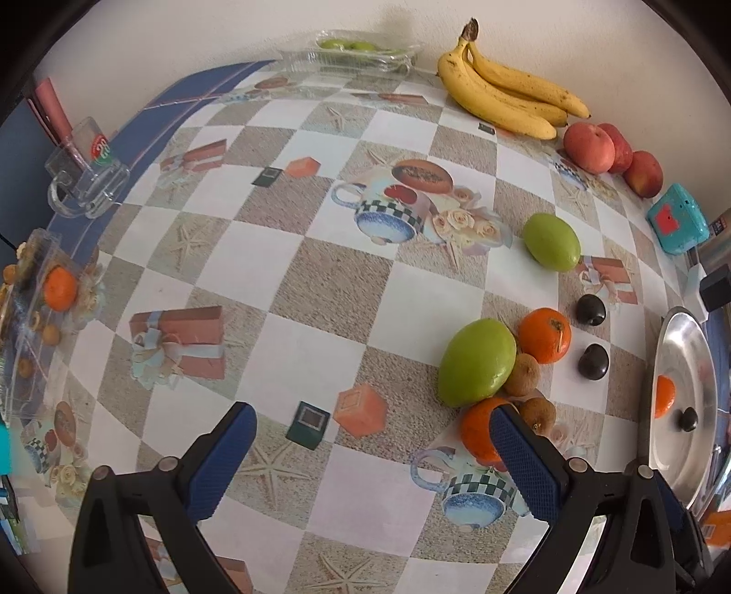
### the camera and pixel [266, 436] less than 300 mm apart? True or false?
true

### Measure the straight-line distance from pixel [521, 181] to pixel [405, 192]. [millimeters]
123 mm

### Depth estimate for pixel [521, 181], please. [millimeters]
219 mm

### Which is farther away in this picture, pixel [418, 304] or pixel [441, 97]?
pixel [441, 97]

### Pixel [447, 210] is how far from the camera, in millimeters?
203 mm

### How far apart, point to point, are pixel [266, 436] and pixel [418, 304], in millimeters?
125 mm

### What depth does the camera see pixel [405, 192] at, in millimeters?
207 mm

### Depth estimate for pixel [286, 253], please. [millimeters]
186 mm

